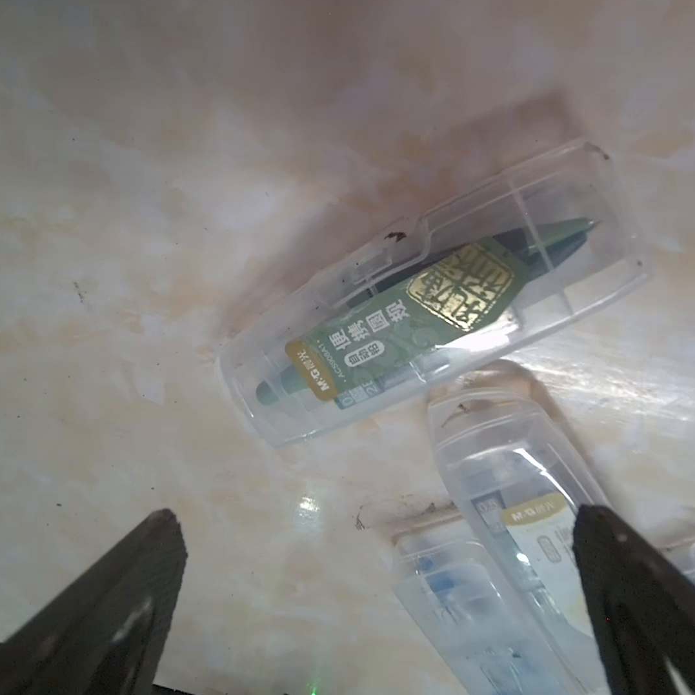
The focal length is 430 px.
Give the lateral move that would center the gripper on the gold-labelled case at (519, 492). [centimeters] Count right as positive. +5.5
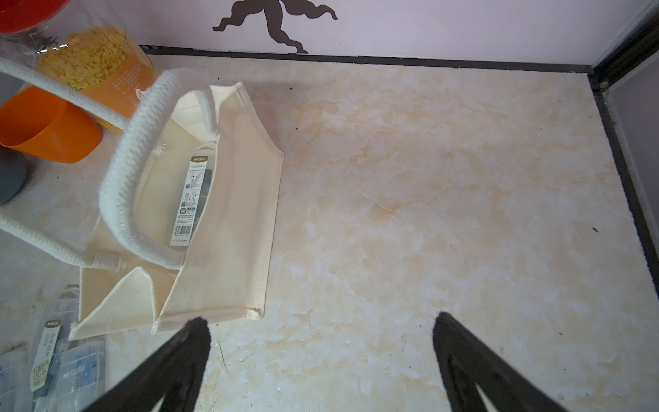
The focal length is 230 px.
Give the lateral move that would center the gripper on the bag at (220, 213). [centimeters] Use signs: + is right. -10.4
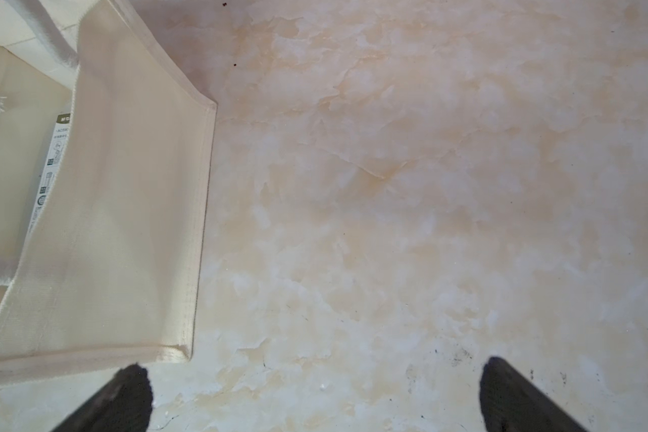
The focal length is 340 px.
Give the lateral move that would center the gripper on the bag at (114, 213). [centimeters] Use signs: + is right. -13.7
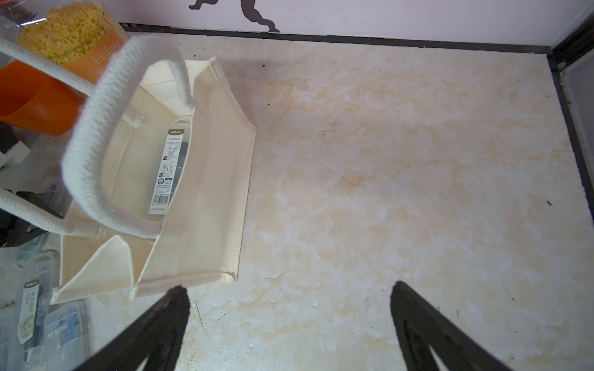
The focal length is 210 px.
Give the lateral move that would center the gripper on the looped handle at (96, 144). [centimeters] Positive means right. -8.3
